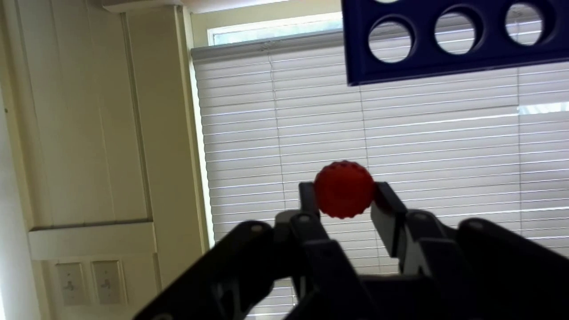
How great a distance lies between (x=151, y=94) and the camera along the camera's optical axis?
77.0 cm

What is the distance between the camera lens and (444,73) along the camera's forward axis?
7.17 inches

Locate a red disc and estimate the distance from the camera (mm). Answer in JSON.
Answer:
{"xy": [343, 189], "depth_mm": 157}

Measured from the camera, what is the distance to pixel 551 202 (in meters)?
0.730

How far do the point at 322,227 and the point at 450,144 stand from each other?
0.716m

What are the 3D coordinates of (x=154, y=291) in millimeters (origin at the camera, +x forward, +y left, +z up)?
(827, 334, -328)

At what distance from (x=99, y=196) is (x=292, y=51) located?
591mm

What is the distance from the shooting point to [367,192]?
0.519 ft

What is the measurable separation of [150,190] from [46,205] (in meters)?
0.286

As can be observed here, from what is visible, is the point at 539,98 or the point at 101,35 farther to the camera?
the point at 101,35

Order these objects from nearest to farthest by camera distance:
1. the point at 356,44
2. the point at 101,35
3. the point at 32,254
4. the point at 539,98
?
the point at 356,44
the point at 539,98
the point at 101,35
the point at 32,254

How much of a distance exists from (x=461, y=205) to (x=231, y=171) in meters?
0.542

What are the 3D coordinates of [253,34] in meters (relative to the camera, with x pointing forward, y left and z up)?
(0.786, 0.079, 0.309)

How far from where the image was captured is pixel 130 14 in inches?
29.68

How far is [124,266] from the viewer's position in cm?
82.8

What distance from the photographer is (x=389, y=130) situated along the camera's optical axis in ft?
2.453

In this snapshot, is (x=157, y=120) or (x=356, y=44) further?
(x=157, y=120)

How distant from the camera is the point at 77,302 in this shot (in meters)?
0.856
